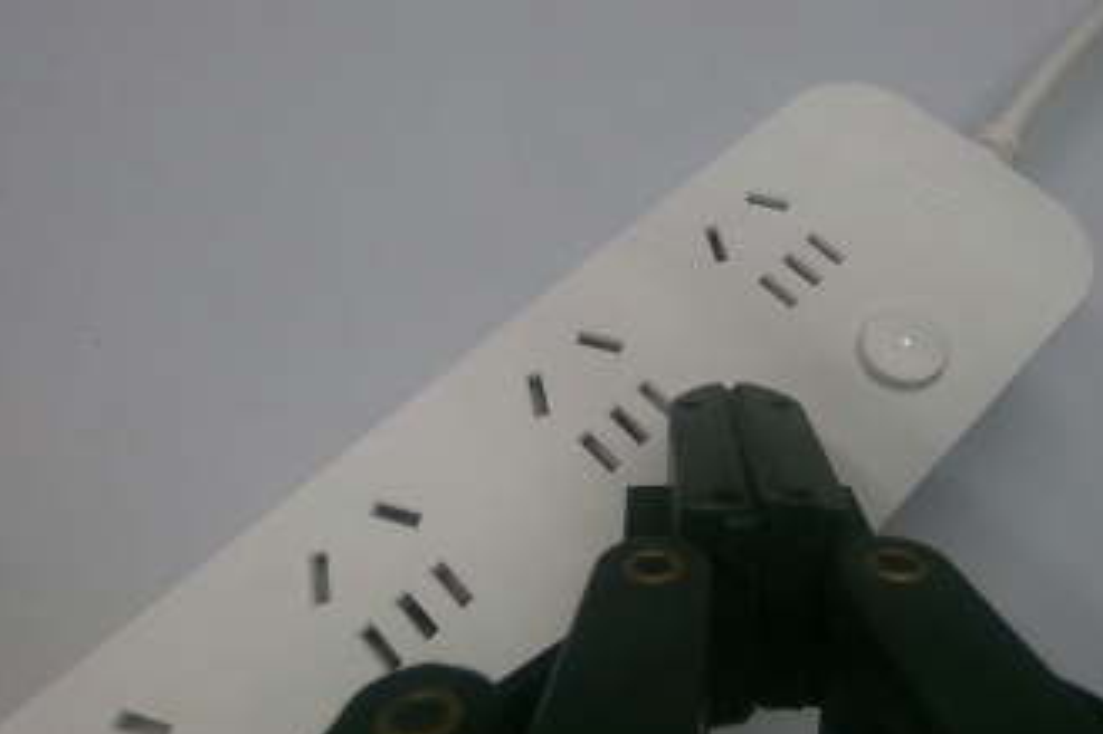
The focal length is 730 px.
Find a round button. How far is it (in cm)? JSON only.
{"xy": [903, 346], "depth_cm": 12.0}
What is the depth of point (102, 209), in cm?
17.1
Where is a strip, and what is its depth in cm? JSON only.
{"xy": [494, 504], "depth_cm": 11.1}
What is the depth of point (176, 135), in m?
0.181
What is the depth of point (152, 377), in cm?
15.3
